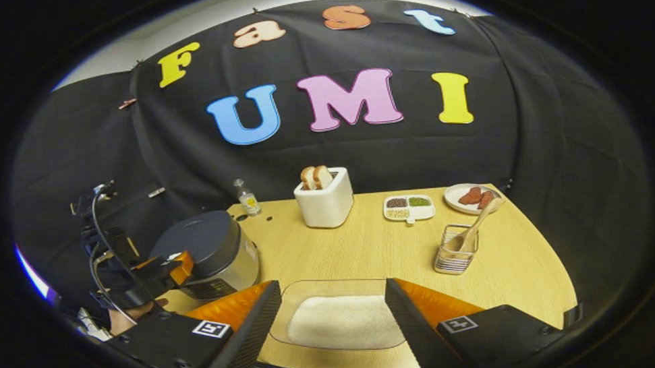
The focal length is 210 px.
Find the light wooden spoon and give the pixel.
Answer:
(476, 224)

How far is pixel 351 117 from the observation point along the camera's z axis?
71.7 centimetres

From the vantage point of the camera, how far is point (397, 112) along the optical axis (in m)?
0.675

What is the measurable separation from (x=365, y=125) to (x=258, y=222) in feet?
1.895

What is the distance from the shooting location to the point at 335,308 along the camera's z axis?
323 millimetres

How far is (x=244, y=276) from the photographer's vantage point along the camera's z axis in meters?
0.354

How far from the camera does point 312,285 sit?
388 mm

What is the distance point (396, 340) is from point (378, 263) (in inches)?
8.68

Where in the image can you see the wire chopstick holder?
(454, 258)

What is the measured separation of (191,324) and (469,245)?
428mm

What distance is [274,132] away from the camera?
2.580 feet

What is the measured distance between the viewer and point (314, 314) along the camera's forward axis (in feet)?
1.039

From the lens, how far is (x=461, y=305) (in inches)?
2.94

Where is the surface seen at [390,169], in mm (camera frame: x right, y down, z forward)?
(254, -72, 799)

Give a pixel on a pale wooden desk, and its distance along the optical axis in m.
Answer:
(368, 251), 0.472 m

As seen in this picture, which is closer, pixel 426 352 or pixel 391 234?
pixel 426 352

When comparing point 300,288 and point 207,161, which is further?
point 207,161

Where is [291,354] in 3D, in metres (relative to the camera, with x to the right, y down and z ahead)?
(-0.069, 0.342, 0.232)

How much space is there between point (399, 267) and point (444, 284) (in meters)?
0.117

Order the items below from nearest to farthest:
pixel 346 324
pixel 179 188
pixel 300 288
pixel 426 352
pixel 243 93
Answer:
pixel 426 352 < pixel 346 324 < pixel 300 288 < pixel 243 93 < pixel 179 188
